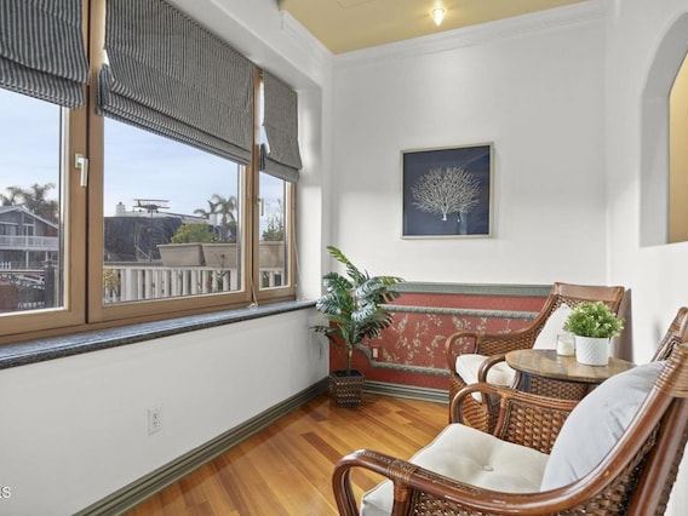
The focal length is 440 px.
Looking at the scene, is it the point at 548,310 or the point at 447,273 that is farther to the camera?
the point at 447,273

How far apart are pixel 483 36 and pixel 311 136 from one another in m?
1.58

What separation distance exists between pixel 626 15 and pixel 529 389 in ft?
6.84

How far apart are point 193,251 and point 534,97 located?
2.70m

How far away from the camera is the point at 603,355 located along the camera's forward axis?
1.92m

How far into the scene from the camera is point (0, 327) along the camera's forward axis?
1.73 metres

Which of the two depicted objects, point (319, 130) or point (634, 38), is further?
point (319, 130)

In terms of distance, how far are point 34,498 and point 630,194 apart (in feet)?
10.0

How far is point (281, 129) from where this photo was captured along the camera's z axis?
3.54 m

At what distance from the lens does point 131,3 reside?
2.24 metres

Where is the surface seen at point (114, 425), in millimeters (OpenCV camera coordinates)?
(-1021, 746, 1958)

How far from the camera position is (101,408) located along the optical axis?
1.89 m

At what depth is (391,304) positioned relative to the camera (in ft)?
12.1

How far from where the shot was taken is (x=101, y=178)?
2.14 m

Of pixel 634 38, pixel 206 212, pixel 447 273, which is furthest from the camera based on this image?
pixel 447 273

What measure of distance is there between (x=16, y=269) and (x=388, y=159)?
274cm

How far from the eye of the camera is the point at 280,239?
12.2 feet

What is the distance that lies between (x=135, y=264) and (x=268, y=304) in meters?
1.21

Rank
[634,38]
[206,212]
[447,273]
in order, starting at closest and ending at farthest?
[634,38] → [206,212] → [447,273]

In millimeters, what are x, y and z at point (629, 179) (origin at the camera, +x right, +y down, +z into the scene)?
(1574, -431, 2413)

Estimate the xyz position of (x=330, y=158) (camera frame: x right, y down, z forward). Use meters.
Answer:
(-0.13, -0.90, 3.95)

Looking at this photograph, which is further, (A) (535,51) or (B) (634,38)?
(A) (535,51)

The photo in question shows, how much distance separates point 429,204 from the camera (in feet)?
11.8
